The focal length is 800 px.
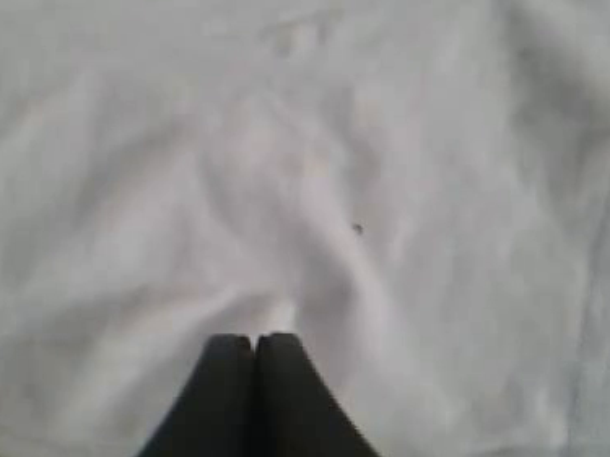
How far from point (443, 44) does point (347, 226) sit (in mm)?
66

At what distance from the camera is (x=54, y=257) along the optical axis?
226mm

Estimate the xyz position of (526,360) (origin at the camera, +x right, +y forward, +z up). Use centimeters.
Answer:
(6.4, 24.1, -3.8)

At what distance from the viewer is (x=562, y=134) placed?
0.252 meters

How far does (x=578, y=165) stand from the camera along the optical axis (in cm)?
25.2

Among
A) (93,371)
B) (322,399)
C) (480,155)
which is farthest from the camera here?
(480,155)

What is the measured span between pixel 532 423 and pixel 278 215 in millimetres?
93

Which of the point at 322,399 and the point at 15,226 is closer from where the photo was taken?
the point at 322,399

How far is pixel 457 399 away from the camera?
23.7 cm

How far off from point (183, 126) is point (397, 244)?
7.3 centimetres

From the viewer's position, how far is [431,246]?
0.242 m

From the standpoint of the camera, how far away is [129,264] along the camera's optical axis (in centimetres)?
22.9

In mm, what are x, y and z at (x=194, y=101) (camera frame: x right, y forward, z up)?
(-33, 238, 38)

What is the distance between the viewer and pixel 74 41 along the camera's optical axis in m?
0.235

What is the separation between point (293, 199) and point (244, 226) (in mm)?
17

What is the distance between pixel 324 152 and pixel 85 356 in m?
0.091

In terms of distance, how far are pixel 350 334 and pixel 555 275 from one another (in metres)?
0.064

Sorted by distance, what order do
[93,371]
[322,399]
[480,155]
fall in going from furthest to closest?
[480,155] → [93,371] → [322,399]

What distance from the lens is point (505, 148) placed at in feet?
0.818

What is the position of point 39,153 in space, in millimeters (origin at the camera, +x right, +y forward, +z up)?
(-78, 229, 22)

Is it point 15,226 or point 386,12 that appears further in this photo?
point 386,12

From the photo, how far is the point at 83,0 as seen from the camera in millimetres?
237
